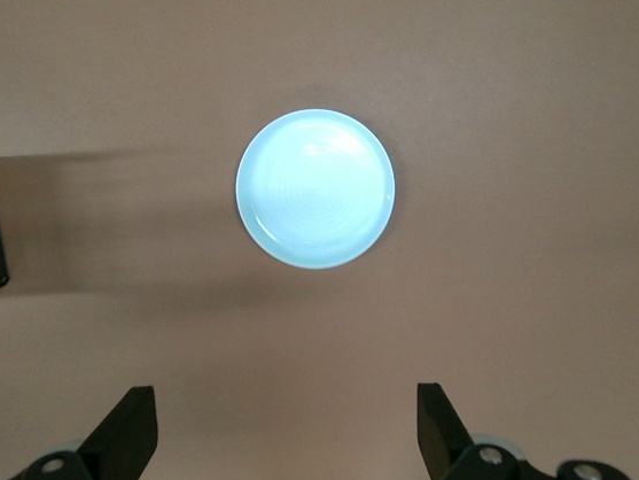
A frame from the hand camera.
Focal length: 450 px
<question>What distance separates point (500, 88) from the camera? Report lengths in m.</question>
<answer>0.50</answer>
<question>What distance separates point (402, 46) from the camera? Report lengths in m.</question>
<answer>0.49</answer>
<question>What distance separates point (312, 107) from the camera? Report lengths in m.</question>
<answer>0.51</answer>
